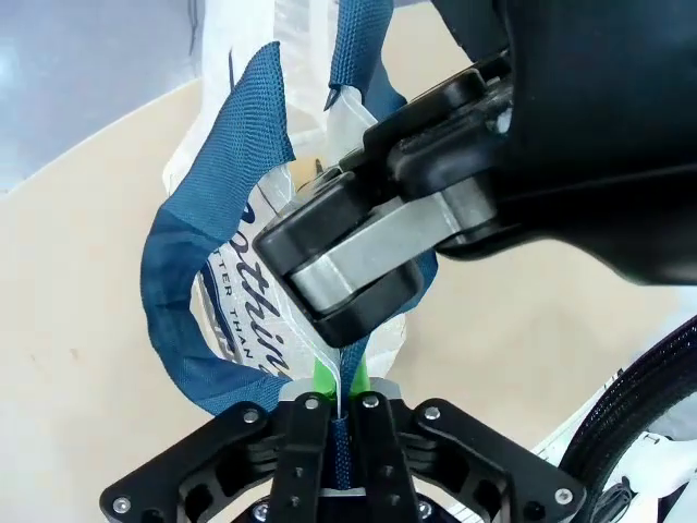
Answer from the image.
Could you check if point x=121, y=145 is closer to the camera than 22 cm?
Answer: no
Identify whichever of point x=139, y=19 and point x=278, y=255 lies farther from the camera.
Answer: point x=139, y=19
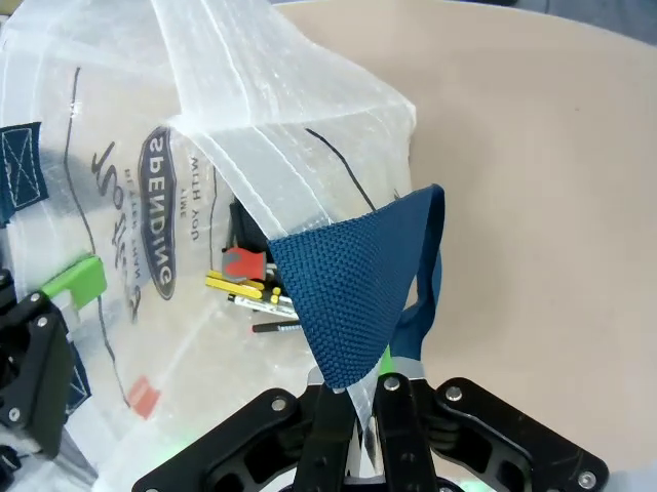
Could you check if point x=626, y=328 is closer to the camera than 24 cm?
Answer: no
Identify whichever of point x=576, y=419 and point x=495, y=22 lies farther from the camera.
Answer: point x=576, y=419
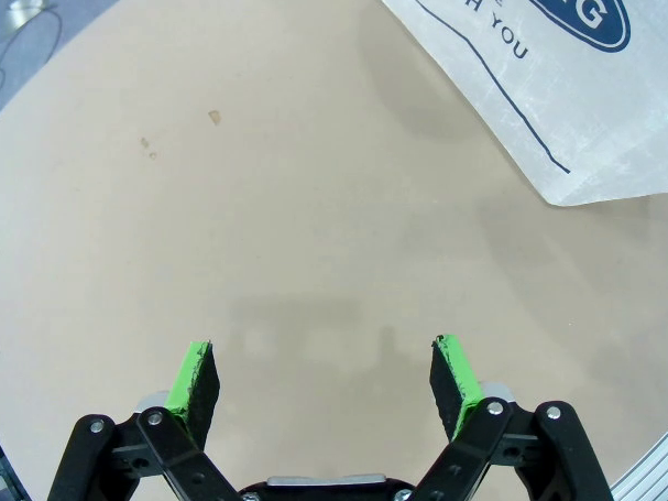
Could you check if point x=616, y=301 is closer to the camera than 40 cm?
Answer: yes
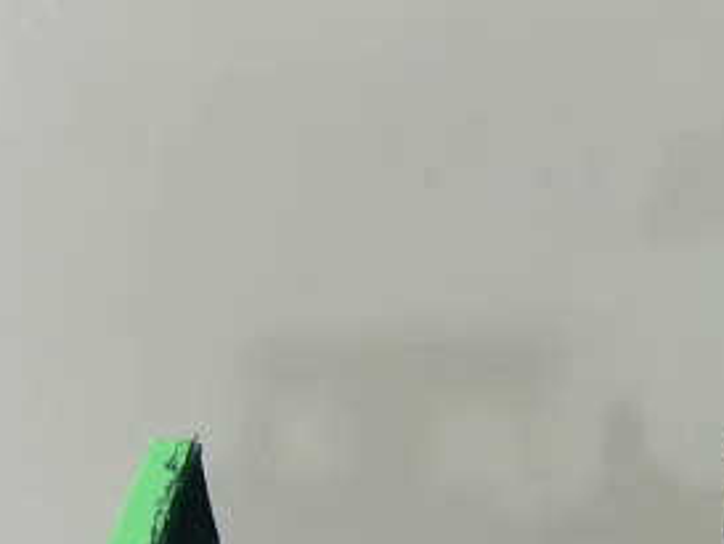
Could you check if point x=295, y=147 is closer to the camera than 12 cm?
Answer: no
